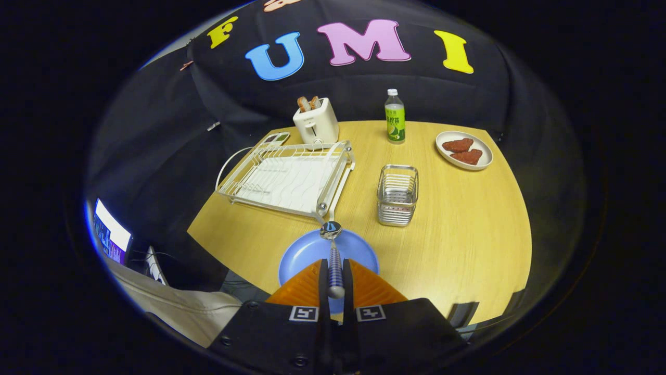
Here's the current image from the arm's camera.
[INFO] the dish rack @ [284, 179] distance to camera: 52.7 centimeters
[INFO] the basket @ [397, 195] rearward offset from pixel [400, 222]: 5.3 centimeters
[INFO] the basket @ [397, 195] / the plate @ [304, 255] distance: 25.2 centimeters
